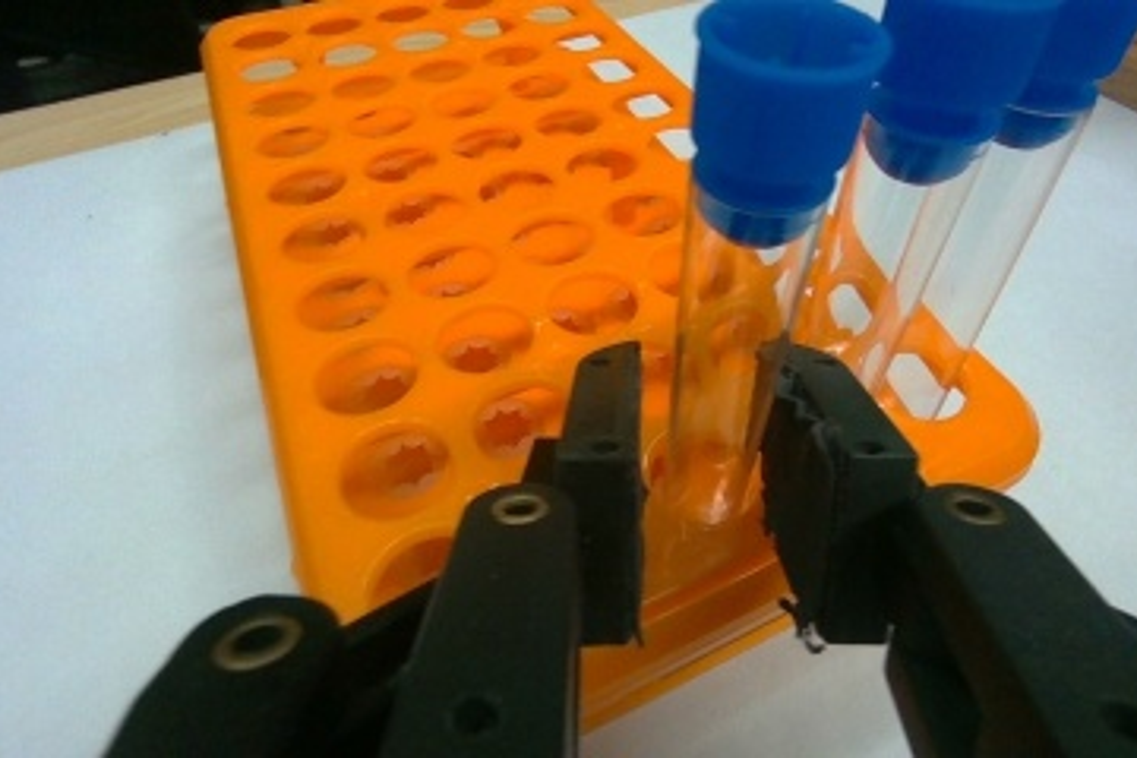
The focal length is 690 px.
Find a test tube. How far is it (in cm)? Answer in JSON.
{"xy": [800, 90], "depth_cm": 4.8}
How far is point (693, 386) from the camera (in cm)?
7.9
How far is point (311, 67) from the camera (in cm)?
20.5
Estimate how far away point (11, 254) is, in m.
0.222
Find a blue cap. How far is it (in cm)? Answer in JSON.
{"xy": [759, 105], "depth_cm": 4.9}
